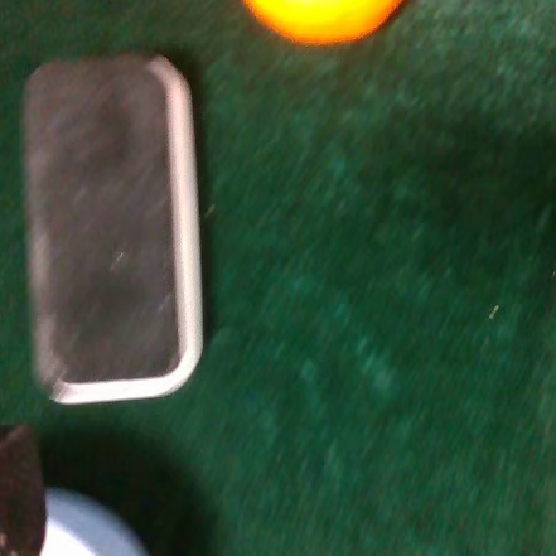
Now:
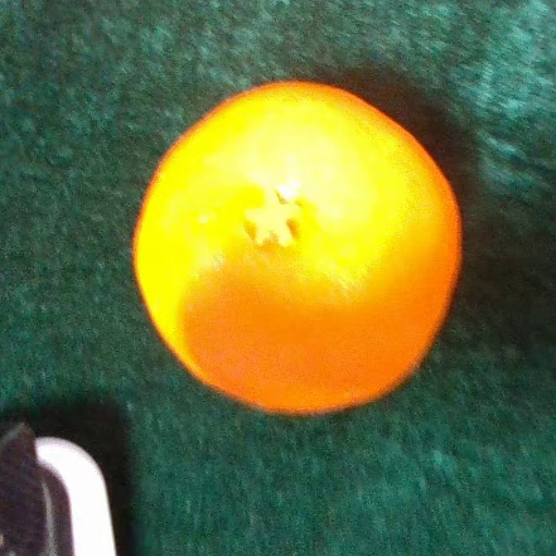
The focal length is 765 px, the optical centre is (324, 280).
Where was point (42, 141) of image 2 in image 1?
out of view
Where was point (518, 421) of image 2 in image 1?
[446, 82]
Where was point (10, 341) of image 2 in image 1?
[121, 21]
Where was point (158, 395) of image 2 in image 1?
[218, 60]
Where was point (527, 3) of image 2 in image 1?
out of view
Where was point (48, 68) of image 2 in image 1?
out of view
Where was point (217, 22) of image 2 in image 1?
out of view
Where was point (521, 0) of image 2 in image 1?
out of view
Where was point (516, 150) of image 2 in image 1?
out of view
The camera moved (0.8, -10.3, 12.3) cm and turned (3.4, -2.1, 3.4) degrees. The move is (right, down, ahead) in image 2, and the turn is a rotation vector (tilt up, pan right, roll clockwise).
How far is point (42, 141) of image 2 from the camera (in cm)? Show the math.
Match in image 1: out of view, so can't triangulate
Depth ≈ 21.7 cm
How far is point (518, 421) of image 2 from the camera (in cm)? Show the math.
Match in image 1: (446, 82)
Lens distortion: small
With the camera's turn undone = (446, 82) rotated by (-3.4, 2.1, -3.4) degrees = (462, 121)
Disparity in y = 121 - 421 = -300 px
Pixels from centre = 121 - 280 = -159 px
Depth = (focal length · move down - pixels from centre · move ahead) / disparity = (765 · (-10.3) - (-159) · 12.3) / (-300) = (-7879.5 - (-1955.7)) / (-300) = -5923.8 / (-300) = 19.7 cm
